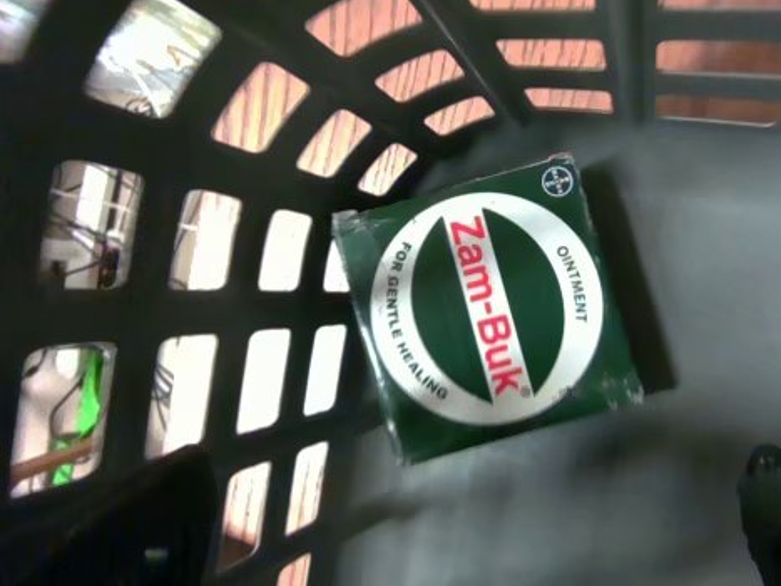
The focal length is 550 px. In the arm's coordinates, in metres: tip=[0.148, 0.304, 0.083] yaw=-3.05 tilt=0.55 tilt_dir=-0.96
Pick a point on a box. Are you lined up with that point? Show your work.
Box: pixel (489, 317)
Spot straight below the gripper: (509, 432)
Gap right in the image ≈ -0.005 m
Gap up in the image ≈ 0.027 m
Image right, in the arm's axes = (cos(yaw), sin(yaw)) = (cos(-3.05), sin(-3.05)) = (-0.996, -0.091)
Image up, in the arm's axes = (-sin(yaw), cos(yaw)) = (0.091, -0.996)
Move = gap right * image right + gap up * image up = -0.005 * (-0.996, -0.091) + 0.027 * (0.091, -0.996) = (0.007, -0.026) m
Target = tip + move = (0.148, 0.304) + (0.007, -0.026) = (0.155, 0.278) m
Distance to move = sqrt(0.007^2 + (-0.026)^2) = 0.027 m
Lined up (within 0.02 m)? 0.027 >= 0.02, so no
